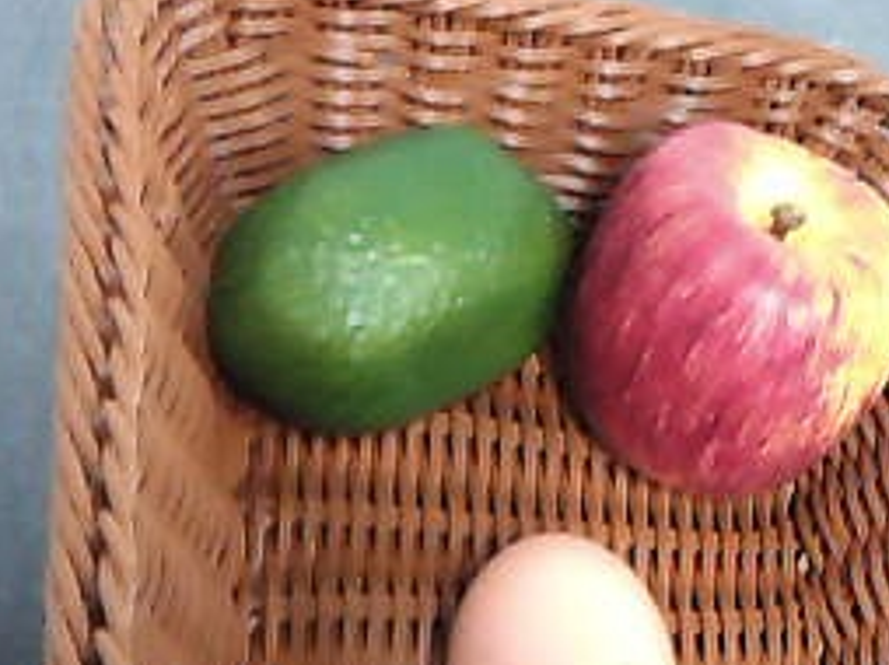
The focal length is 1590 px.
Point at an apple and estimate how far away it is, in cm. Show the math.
Location: (740, 313)
Opposite edges: (654, 477), (816, 154)
Apparent size = √((816 − 654)² + (477 − 154)²) = 361 px
Actual size ≈ 7.6 cm
Distance from the camera = focal length × actual size ÷ apparent size = 1590 × 7.6 ÷ 361 = 33.5 cm
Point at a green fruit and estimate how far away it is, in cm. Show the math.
Location: (390, 278)
Opposite edges: (223, 363), (551, 199)
Apparent size = √((551 − 223)² + (363 − 199)²) = 367 px
Actual size ≈ 7.4 cm
Distance from the camera = focal length × actual size ÷ apparent size = 1590 × 7.4 ÷ 367 = 32.1 cm
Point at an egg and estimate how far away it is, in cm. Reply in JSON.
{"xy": [561, 656], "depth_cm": 29.1}
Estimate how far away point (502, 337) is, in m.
0.325
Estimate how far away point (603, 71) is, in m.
0.360
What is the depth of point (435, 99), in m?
0.357
